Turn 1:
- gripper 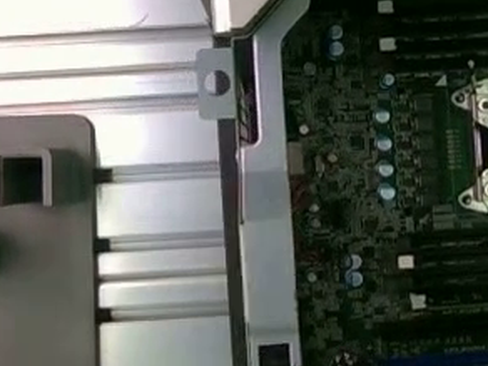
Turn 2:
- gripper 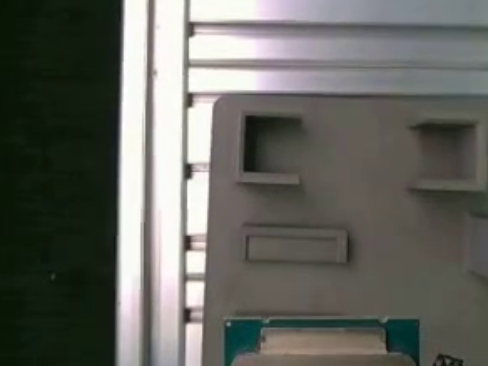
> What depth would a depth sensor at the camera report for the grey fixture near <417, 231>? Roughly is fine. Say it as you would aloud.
thirty-six centimetres
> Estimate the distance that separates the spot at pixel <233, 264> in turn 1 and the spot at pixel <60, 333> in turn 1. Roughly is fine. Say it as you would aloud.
eleven centimetres
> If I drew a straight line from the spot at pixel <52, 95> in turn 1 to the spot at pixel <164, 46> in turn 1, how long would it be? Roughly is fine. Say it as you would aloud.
seven centimetres
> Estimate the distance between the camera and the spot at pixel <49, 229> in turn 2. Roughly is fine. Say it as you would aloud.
one hundred twenty centimetres
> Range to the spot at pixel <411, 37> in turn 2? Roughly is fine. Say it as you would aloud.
thirty-seven centimetres
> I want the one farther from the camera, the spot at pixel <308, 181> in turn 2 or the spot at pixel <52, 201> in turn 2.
the spot at pixel <52, 201> in turn 2
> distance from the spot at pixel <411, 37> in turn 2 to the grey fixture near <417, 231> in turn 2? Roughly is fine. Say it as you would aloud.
eleven centimetres
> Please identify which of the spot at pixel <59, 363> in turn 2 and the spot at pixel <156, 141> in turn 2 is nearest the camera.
the spot at pixel <156, 141> in turn 2
